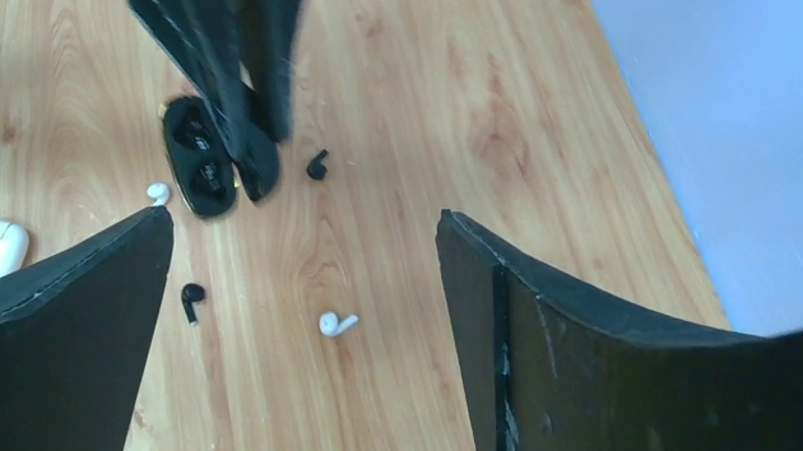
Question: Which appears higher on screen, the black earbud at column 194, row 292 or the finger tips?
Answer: the finger tips

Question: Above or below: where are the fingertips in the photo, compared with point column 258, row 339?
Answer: above

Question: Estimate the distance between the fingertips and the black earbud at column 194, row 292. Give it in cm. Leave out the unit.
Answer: 31.8

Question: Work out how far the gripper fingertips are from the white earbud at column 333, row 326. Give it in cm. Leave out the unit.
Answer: 31.0

